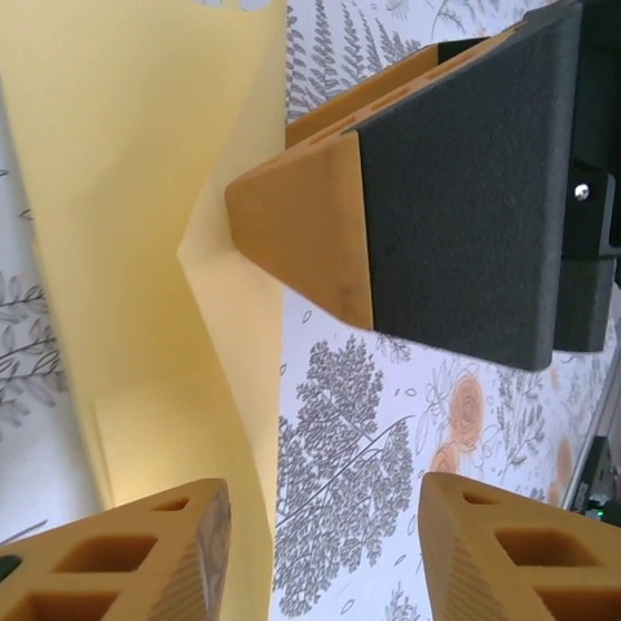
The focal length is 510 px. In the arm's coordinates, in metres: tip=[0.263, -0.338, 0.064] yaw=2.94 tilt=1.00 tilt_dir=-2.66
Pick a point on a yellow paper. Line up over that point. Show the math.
Yellow paper: at (128, 93)
Spot straight below the gripper: (158, 467)
Gap right in the image: about -0.012 m
Gap up in the image: about 0.094 m
Image right, in the arm's axes = (cos(yaw), sin(yaw)) = (cos(2.94), sin(2.94)) = (-0.980, 0.200)
Image up, in the arm's axes = (-sin(yaw), cos(yaw)) = (-0.200, -0.980)
Move = gap right * image right + gap up * image up = -0.012 * (-0.980, 0.200) + 0.094 * (-0.200, -0.980) = (-0.007, -0.095) m
Goal = tip + move = (0.263, -0.338) + (-0.007, -0.095) = (0.256, -0.433) m
Length of the move = sqrt((-0.007)^2 + (-0.095)^2) = 0.095 m
Already lined up (within 0.02 m)? 0.095 >= 0.02, so no
